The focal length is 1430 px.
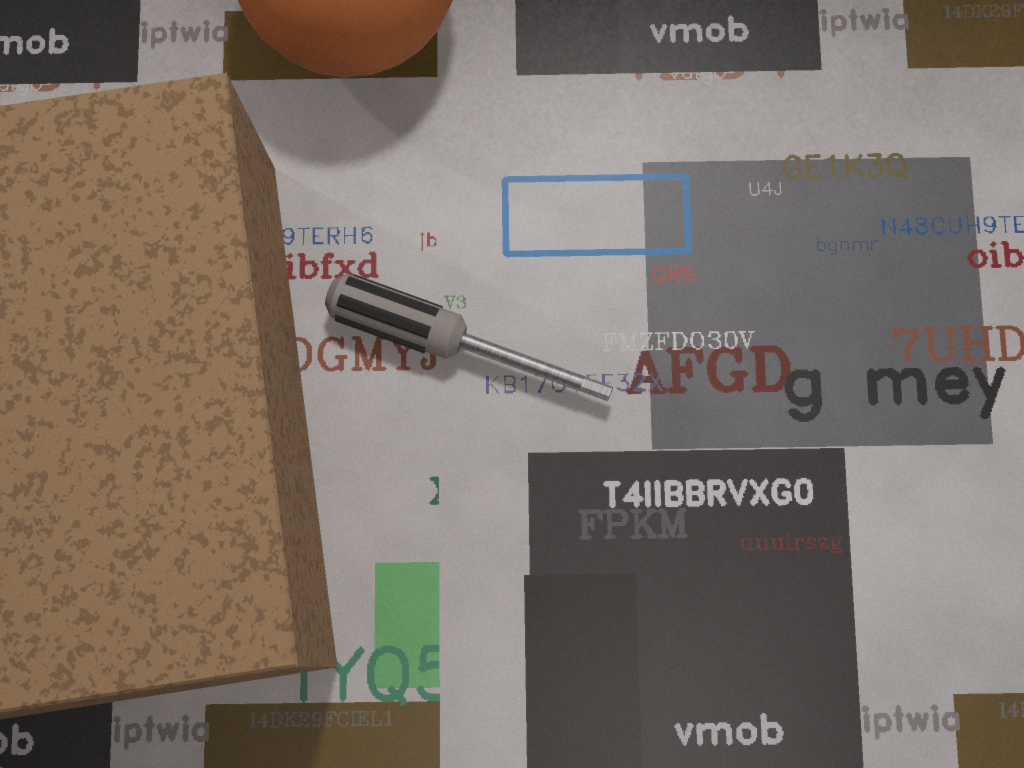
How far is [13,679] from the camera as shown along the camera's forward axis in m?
0.38

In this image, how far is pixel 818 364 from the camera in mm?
477

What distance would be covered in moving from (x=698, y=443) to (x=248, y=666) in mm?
170

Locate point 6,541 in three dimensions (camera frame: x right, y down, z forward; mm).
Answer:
(-137, 43, 387)

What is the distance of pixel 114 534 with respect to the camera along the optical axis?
387 mm

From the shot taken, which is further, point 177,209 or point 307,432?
point 307,432

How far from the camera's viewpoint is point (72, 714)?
458 mm

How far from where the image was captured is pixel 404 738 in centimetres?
45.5

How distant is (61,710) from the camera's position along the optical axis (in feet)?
1.50

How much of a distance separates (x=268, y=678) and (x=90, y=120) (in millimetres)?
182

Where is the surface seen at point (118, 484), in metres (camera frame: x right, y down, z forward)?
(-0.107, 0.027, 0.390)

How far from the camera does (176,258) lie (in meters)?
0.40

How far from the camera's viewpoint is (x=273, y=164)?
1.618 ft

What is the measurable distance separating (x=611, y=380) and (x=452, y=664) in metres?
0.11

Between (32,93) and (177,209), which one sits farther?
(32,93)

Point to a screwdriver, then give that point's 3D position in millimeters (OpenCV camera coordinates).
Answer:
[433, 329], at (-25, -18, 465)

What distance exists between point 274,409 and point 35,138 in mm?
104
